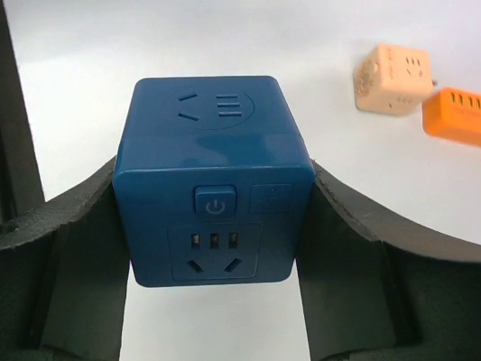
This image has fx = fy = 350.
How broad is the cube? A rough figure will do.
Somewhere near 0.06 m.
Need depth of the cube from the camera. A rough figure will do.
Estimated at 0.11 m.
